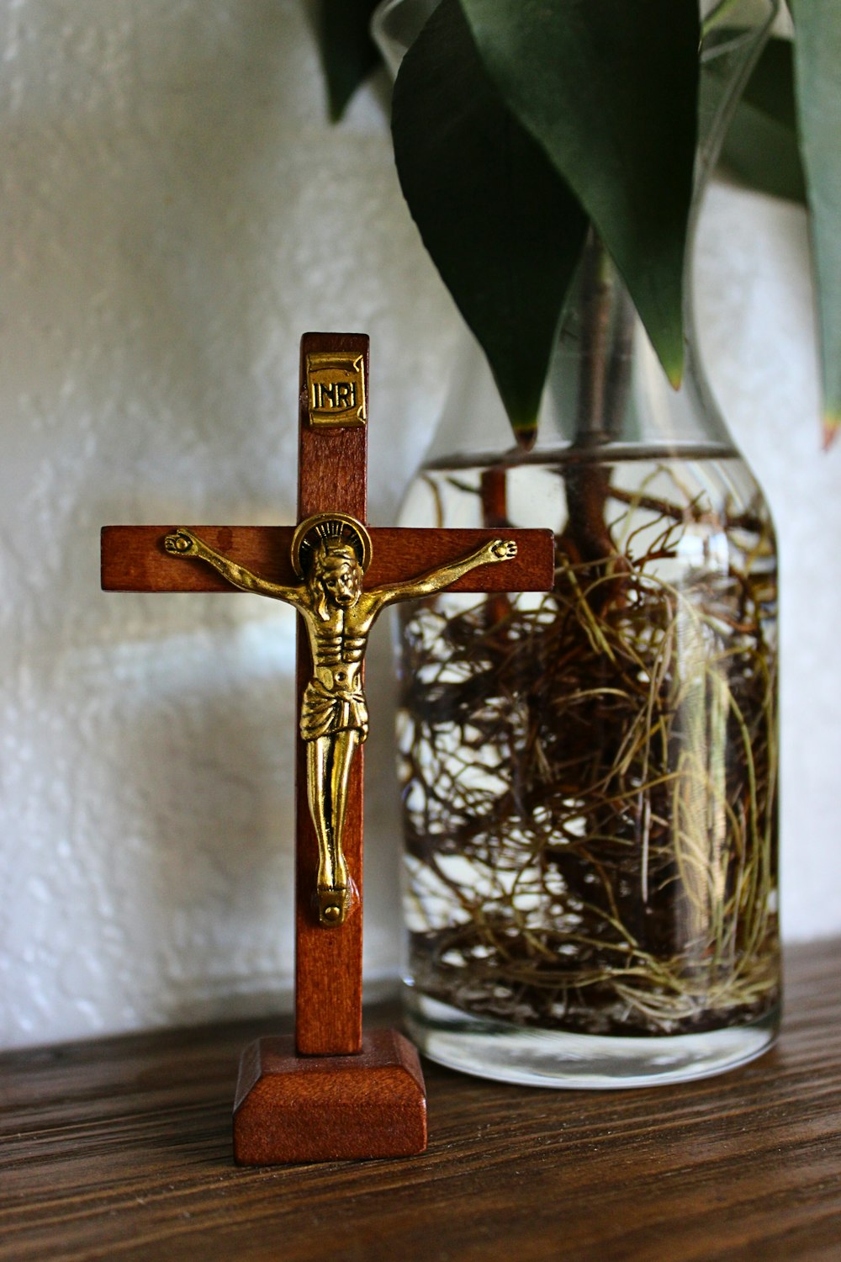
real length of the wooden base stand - 4 cm
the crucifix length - 16 cm
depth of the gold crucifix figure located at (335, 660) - 36 cm
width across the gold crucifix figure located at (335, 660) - 7 cm
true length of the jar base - 7 cm
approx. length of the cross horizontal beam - 9 cm
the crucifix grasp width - 9 cm
